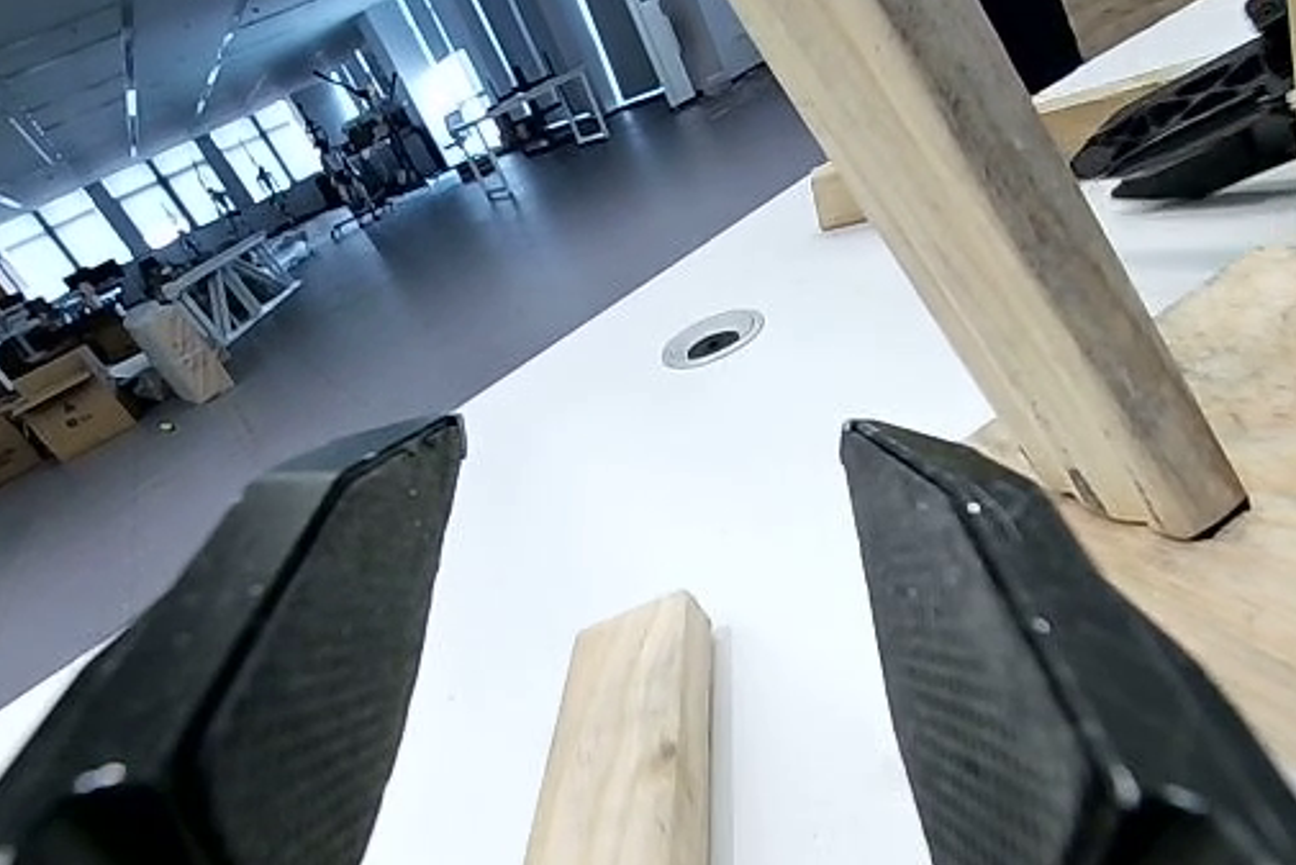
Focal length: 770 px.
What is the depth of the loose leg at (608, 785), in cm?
18.0
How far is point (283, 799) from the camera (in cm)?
6.2
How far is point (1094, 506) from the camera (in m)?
0.16
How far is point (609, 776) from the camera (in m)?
0.17
